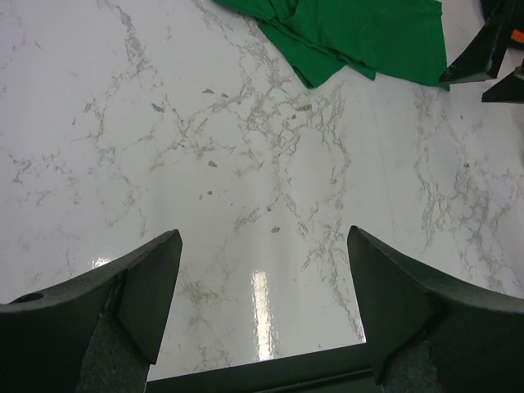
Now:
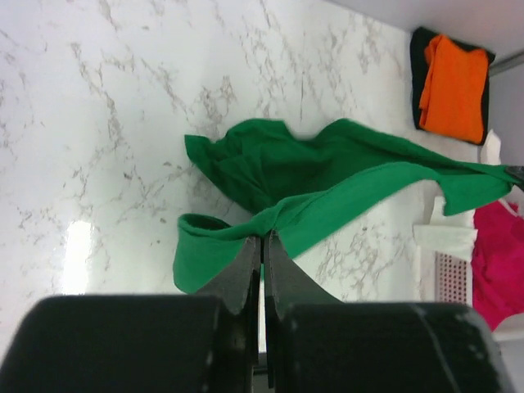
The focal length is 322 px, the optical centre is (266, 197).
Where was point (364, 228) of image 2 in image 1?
[466, 165]
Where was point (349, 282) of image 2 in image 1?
[463, 236]
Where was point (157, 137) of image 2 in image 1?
[191, 59]
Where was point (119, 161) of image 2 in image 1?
[145, 89]
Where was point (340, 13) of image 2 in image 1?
out of view
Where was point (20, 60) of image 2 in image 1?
out of view
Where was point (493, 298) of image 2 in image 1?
out of view
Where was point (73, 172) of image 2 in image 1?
[85, 105]
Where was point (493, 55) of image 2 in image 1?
out of view
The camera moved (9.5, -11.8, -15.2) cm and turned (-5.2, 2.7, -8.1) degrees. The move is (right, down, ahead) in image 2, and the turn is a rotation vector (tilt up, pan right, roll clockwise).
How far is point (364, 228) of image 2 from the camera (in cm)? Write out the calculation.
Match in image 1: (466, 165)
Lens distortion: small
Without the rotation = (466, 165) rotated by (5.2, -2.7, 8.1) degrees = (452, 164)
Parallax in x = 452 - 364 = 88 px
Pixels from centre = 452 - 266 = 186 px
Depth = (focal length * move right - pixels from centre * move ahead) / parallax = (322 * 9.5 - 186 * (-15.2)) / 88 = (3059 - (-2827.2)) / 88 = 5886.2 / 88 = 66.9 cm
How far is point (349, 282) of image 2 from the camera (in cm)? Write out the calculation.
Match in image 1: (463, 236)
Lens distortion: small
Without the rotation = (463, 236) rotated by (5.2, -2.7, 8.1) degrees = (436, 231)
Parallax in x = 436 - 349 = 87 px
Pixels from centre = 436 - 266 = 170 px
Depth = (focal length * move right - pixels from centre * move ahead) / parallax = (322 * 9.5 - 170 * (-15.2)) / 87 = (3059 - (-2584)) / 87 = 5643 / 87 = 64.9 cm
